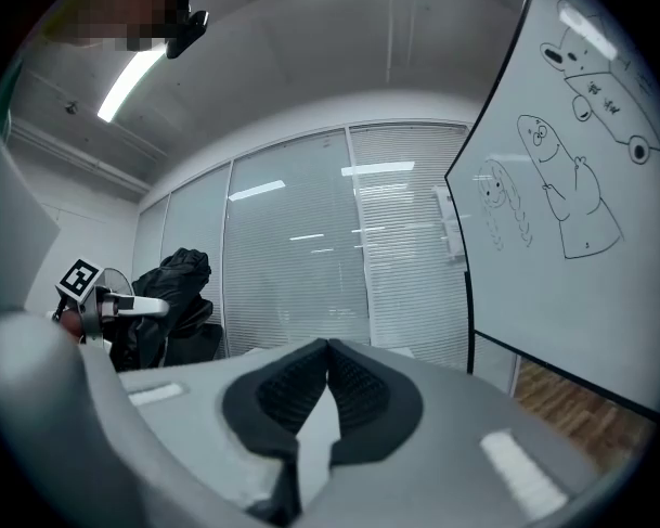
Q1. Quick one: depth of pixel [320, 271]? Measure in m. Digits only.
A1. 1.037

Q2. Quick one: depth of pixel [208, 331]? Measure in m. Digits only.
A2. 1.047

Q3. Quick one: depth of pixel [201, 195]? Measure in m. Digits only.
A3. 1.360

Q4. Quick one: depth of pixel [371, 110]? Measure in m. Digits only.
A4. 1.124

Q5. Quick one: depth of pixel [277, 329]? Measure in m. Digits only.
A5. 1.044

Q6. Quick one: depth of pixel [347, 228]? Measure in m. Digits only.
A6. 1.038

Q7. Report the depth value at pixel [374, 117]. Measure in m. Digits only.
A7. 1.109

